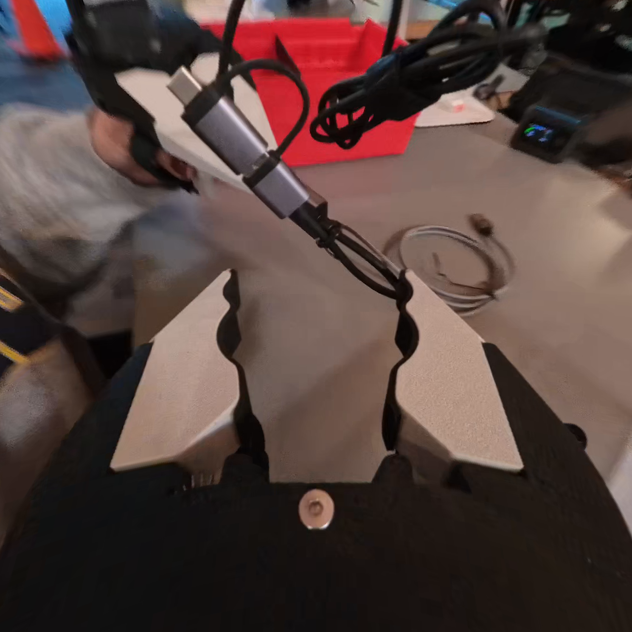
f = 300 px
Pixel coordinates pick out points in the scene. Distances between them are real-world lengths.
* **line length pixel <109, 444> to pixel <330, 94>:** 19.0 cm.
* **pixel <598, 432> camera distance:** 21.1 cm.
* **pixel <483, 462> to pixel <273, 360> dist:** 18.5 cm.
* **camera range to pixel <483, 462>:** 6.2 cm.
* **pixel <125, 333> distance from viewpoint:** 41.4 cm.
* **3D dist pixel <432, 214> to pixel <125, 333>:** 42.0 cm.
* **pixel <432, 214> depth beyond pixel <109, 444>:** 27.2 cm.
* **pixel <273, 360> depth (from camera):** 23.5 cm.
